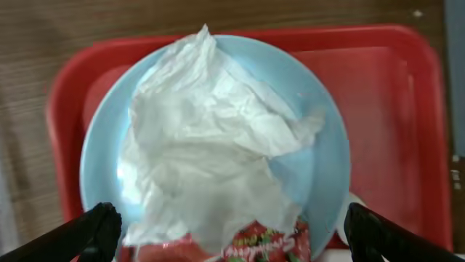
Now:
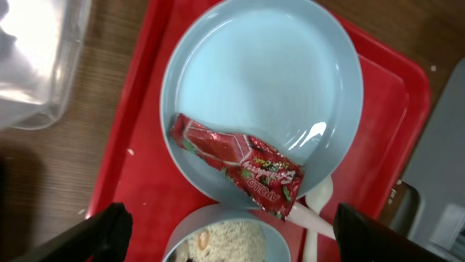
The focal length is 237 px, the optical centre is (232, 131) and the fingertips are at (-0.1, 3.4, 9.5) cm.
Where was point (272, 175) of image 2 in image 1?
[268, 246]
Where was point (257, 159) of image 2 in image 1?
[239, 240]
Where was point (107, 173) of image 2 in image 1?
out of view
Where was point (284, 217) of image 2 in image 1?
out of view
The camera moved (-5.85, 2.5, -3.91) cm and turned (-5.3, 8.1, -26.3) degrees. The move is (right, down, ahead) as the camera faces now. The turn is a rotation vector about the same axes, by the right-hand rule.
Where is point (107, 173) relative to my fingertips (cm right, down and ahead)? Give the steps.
Match in image 1: out of view, so can't triangulate
Estimated depth ≈ 18.6 cm
Right of the camera = (x − centre x) × depth / focal length = (107 − 232) × 18.6 / 237 = -9.8 cm
Down from the camera = (y − centre y) × depth / focal length = (173 − 131) × 18.6 / 237 = 3.3 cm
From the fingertips = (right, down, depth) − fingertips = (-9.8, 3.3, 18.6) − (-0.1, 3.4, 9.5) = (-9.7, -0.1, 9.1) cm
Between the fingers? no
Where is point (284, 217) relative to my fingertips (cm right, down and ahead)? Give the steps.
Match in image 1: out of view, so can't triangulate
Estimated depth ≈ 21.0 cm
Right of the camera = (x − centre x) × depth / focal length = (284 − 232) × 21.0 / 237 = 4.6 cm
Down from the camera = (y − centre y) × depth / focal length = (217 − 131) × 21.0 / 237 = 7.6 cm
From the fingertips = (right, down, depth) − fingertips = (4.6, 7.6, 21.0) − (-0.1, 3.4, 9.5) = (4.7, 4.2, 11.5) cm
Between the fingers? no
